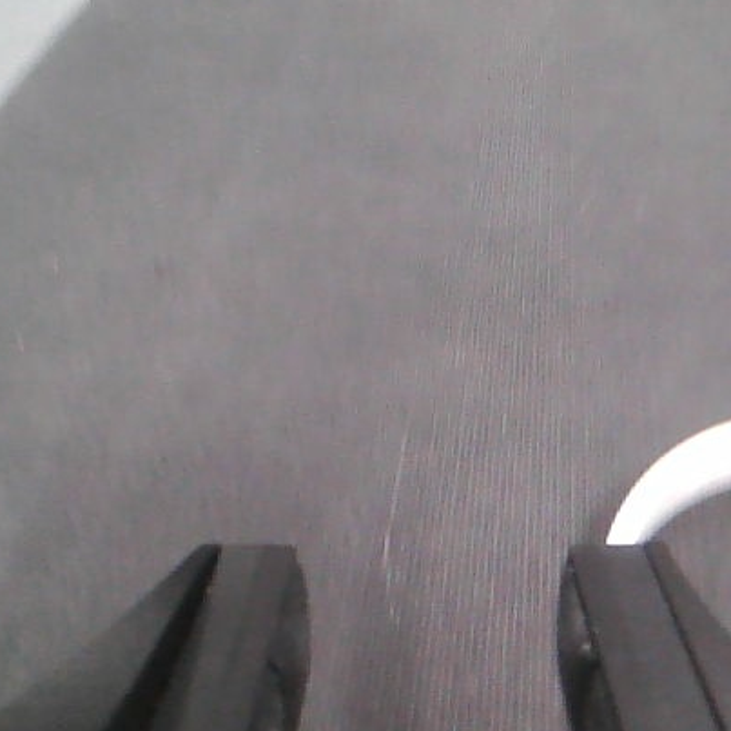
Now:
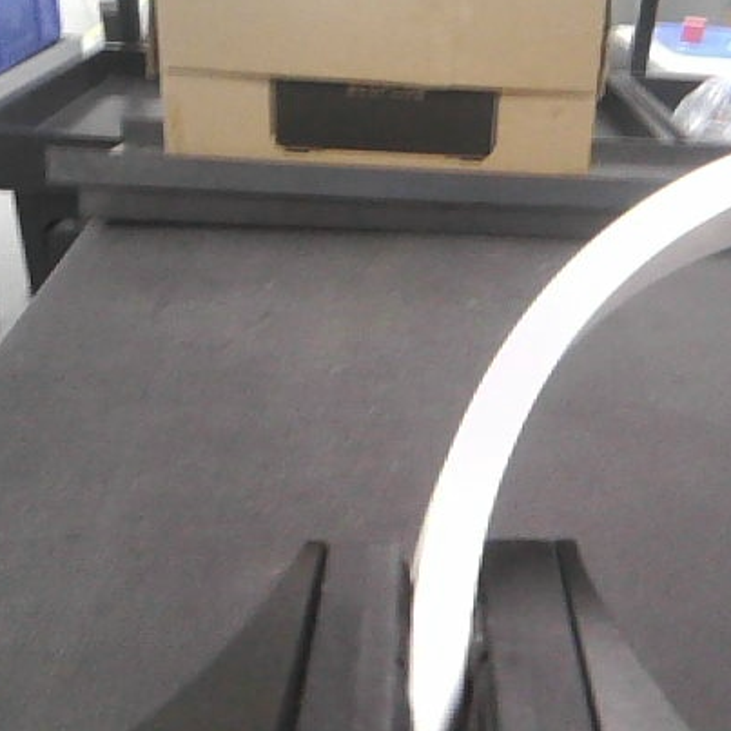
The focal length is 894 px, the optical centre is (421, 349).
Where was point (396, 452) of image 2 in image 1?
[641, 188]
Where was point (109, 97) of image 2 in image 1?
out of view
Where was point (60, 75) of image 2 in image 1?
out of view
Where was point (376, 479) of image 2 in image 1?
[610, 228]
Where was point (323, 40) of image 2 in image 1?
out of view
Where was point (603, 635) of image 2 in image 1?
on the gripper
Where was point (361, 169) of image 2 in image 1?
out of view
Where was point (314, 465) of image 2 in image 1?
[516, 197]
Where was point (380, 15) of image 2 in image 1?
out of view
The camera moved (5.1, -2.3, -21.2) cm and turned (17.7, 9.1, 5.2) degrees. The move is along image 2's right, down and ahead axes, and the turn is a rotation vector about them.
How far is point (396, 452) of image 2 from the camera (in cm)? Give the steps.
In image 1: (641, 188)
Lens distortion: small
With the camera's turn undone = (641, 188) rotated by (-17.7, -9.1, -5.2) degrees = (490, 455)
Disparity in x = 490 − 396 = 94 px
Pixels from centre = 490 − 421 = 69 px
Depth = (focal length × move right − pixels from centre × move ahead) ÷ disparity = (894 × 5.1 − 69 × (-21.2)) ÷ 94 = (4559.4 − (-1462.8)) ÷ 94 = 6022.2 ÷ 94 = 64.1 cm
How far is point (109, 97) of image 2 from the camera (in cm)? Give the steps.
In image 1: out of view, so can't triangulate
Depth ≈ 166.4 cm
